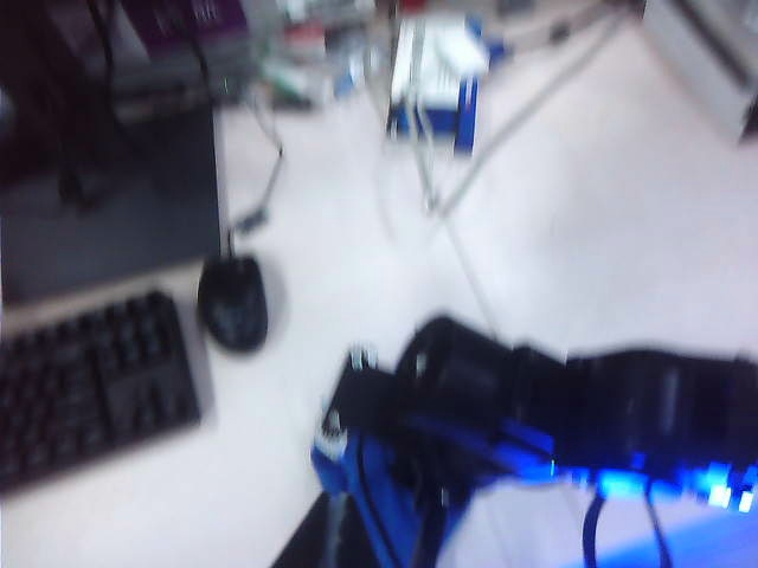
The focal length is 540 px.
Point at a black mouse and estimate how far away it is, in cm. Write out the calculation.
Position in the image: (233, 305)
Edges: (197, 307), (266, 300)
Apparent size = √((266 − 197)² + (307 − 300)²) = 69 px
Real size ≈ 6.3 cm
Depth = focal length × real size / apparent size = 540 × 6.3 / 69 = 49.3 cm
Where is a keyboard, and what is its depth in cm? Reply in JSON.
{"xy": [89, 385], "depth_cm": 47.1}
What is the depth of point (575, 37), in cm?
66.0
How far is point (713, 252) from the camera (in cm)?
52.4
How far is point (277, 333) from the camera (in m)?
0.52
